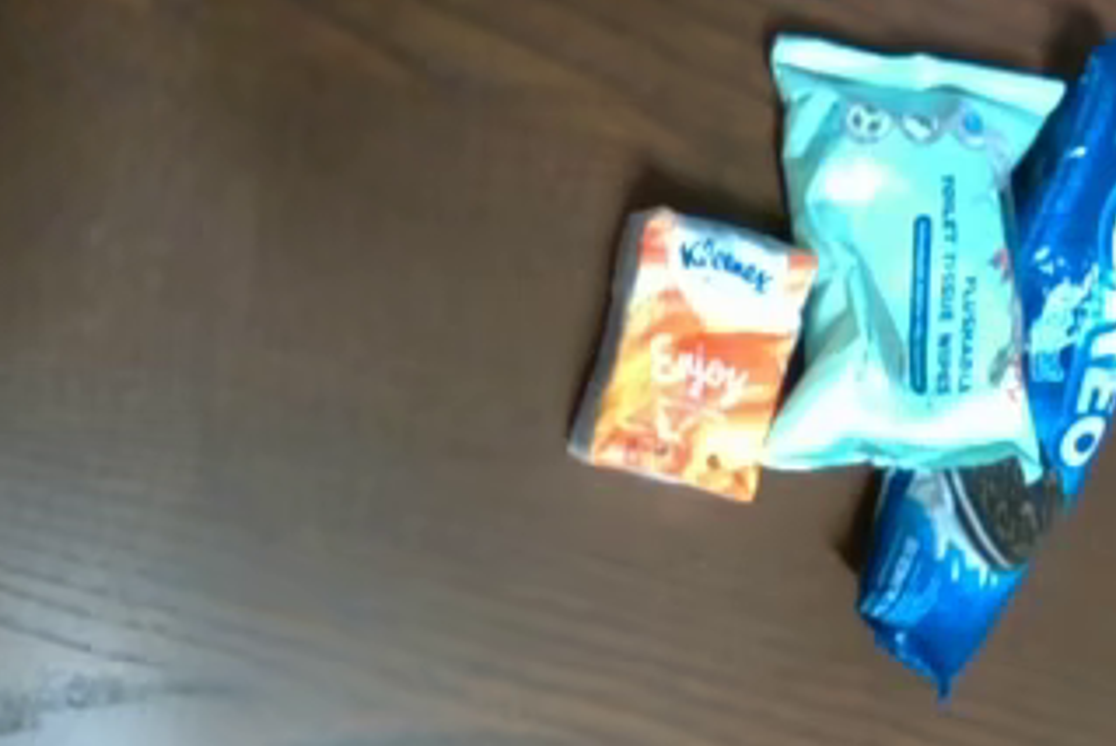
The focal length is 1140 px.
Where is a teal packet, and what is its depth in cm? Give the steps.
Position in the image: (911, 127)
Endpoints: (900, 469), (917, 56)
Span in the image = sqrt((917 - 900)**2 + (469 - 56)**2) = 413 px
Real span ~ 11.8 cm
Distance = focal length * real span / span in the image = 1140 * 11.8 / 413 = 32.6 cm
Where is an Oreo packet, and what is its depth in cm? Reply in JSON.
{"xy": [1107, 180], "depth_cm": 32.4}
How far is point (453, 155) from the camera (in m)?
0.325
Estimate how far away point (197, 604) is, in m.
0.330
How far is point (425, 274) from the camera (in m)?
0.329
